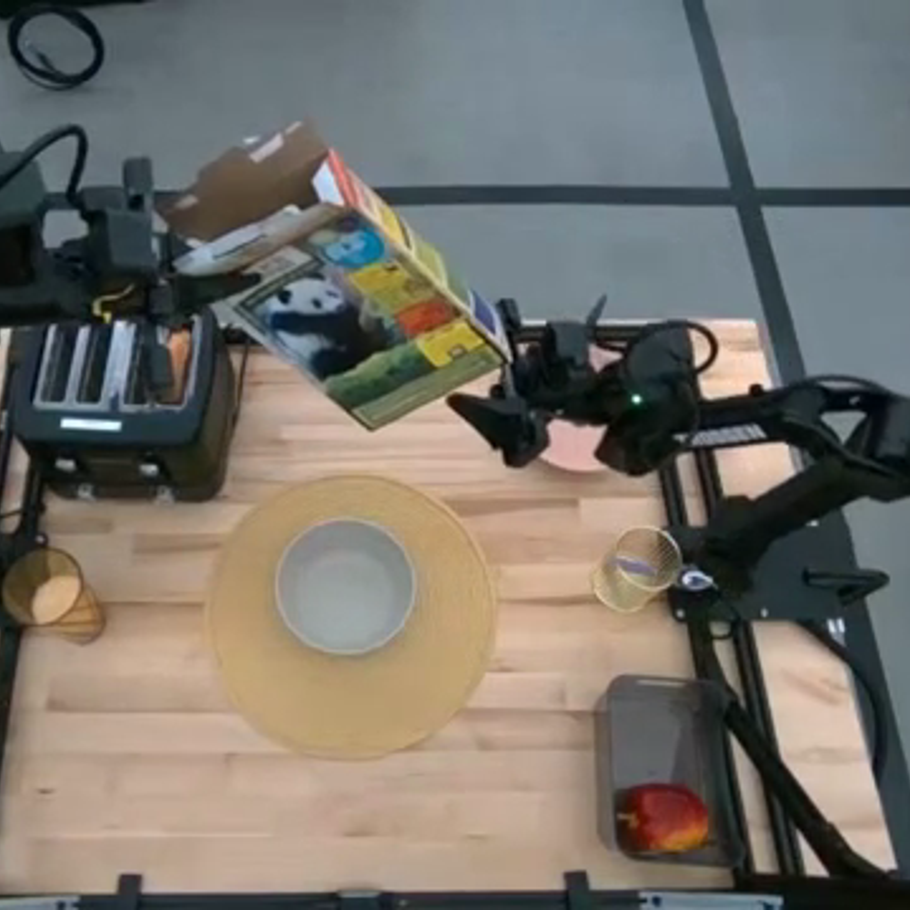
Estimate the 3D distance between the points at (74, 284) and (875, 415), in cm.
67.7
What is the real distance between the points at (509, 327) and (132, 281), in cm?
42.4
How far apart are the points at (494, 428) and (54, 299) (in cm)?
42.8
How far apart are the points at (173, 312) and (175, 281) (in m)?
0.02
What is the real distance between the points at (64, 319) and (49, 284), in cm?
3.0
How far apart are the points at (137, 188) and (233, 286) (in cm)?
9.9
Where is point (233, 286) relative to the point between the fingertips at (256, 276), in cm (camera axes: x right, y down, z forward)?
-1.6, 1.0, -1.1
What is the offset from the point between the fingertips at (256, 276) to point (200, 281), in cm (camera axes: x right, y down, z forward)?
-4.0, 0.9, -2.4
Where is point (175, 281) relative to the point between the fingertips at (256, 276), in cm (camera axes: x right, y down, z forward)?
-5.5, 1.3, -4.2
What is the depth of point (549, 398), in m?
0.82
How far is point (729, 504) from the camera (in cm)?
90.7
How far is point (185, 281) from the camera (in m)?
0.60
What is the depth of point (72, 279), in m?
0.58
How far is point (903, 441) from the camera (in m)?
0.67
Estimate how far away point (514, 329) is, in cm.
83.7
